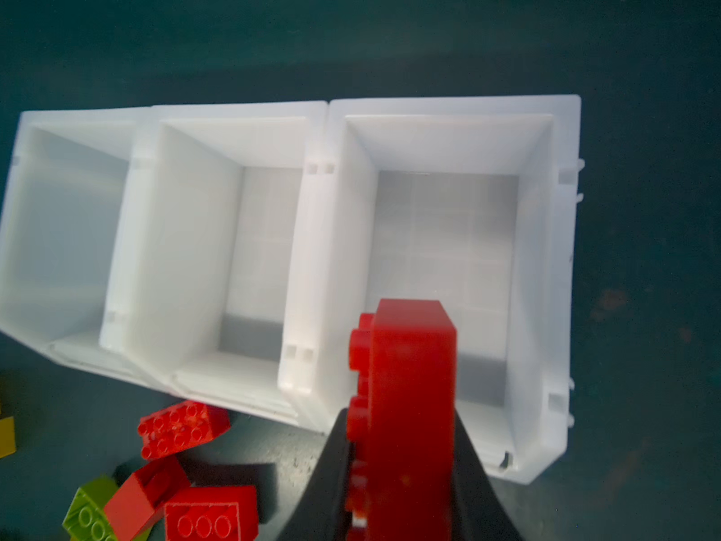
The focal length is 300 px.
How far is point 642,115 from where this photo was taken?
173mm

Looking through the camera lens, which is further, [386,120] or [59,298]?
[59,298]

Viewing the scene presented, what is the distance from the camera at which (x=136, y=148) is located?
7.61 inches

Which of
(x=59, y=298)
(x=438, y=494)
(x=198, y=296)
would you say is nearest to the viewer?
(x=438, y=494)

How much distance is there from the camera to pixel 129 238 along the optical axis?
0.192 m

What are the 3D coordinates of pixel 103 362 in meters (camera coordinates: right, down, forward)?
(-0.191, 0.063, 0.247)

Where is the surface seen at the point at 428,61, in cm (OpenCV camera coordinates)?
(5.2, -14.8, 21.7)

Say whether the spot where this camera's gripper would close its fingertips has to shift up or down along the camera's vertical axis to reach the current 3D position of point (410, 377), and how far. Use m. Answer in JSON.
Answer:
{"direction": "up", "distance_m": 0.024}

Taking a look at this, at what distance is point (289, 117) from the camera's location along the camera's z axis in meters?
0.160

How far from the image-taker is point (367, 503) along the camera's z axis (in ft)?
0.209

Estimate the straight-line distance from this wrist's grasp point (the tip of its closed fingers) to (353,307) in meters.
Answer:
0.098

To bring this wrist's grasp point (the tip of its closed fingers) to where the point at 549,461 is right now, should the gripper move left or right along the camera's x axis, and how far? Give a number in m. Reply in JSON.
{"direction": "right", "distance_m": 0.078}

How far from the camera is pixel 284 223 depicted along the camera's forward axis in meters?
0.247

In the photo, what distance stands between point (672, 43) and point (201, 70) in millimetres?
367

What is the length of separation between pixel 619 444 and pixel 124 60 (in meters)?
0.514

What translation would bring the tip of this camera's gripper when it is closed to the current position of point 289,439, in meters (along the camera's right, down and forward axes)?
(-0.059, 0.076, 0.148)

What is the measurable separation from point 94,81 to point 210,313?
0.284m

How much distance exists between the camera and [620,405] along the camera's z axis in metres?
0.176

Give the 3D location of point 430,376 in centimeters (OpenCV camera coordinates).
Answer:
(1.4, 2.0, 6.2)

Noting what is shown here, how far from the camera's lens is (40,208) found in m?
0.238

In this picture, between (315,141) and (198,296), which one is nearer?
(315,141)

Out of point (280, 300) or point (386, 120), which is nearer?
point (386, 120)

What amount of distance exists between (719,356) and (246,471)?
323 mm

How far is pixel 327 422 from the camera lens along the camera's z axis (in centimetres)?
18.1

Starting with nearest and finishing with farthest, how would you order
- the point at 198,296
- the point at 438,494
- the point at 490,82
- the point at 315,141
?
the point at 438,494
the point at 315,141
the point at 490,82
the point at 198,296

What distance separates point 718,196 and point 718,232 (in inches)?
0.79

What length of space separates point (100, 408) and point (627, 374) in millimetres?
421
